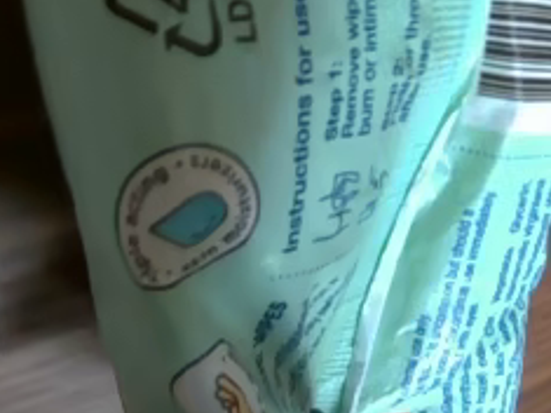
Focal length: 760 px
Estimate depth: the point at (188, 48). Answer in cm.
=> 6.6 centimeters
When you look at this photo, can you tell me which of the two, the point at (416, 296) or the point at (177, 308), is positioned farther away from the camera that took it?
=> the point at (416, 296)
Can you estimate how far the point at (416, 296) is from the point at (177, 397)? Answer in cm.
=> 3.5 centimeters
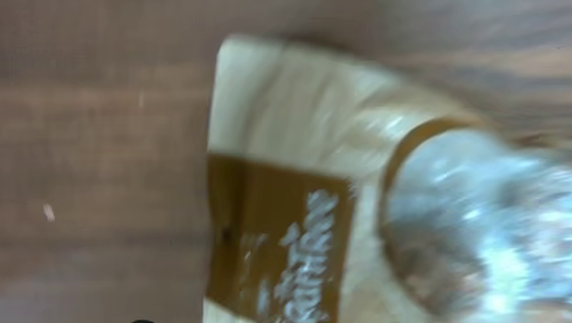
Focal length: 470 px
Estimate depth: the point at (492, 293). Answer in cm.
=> 17.2 centimeters
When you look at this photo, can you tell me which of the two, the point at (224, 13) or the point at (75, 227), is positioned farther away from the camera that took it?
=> the point at (75, 227)
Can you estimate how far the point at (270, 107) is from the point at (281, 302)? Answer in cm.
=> 7.8 centimeters
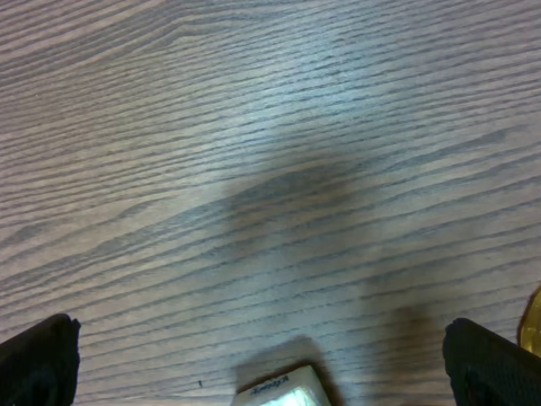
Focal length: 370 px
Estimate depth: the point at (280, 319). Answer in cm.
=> 20.7 centimeters
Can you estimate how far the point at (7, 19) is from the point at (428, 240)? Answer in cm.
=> 25.8 centimeters
